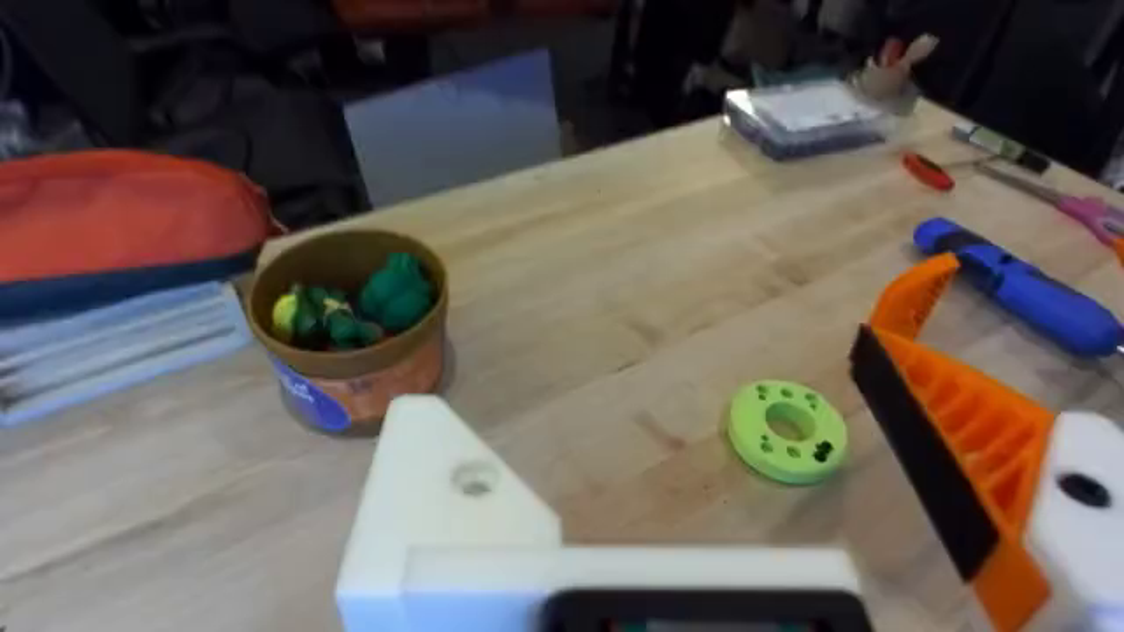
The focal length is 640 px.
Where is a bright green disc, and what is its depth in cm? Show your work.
Position in the image: (785, 429)
Opposite edges: (730, 421), (845, 444)
Span in the image = sqrt((845 - 730)^2 + (444 - 421)^2) = 117 px
Real span ≈ 8.5 cm
Depth = focal length * real span / span in the image = 640 * 8.5 / 117 = 46.5 cm
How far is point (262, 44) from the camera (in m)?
2.002
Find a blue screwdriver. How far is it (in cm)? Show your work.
Position in the image: (1063, 315)
Opposite edges: (1007, 309), (1033, 267)
Span in the image = sqrt((1033 - 1007)^2 + (309 - 267)^2) = 49 px
Real span ≈ 4.5 cm
Depth = focal length * real span / span in the image = 640 * 4.5 / 49 = 58.8 cm
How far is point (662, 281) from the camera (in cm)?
63.7
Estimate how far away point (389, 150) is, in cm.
154.1
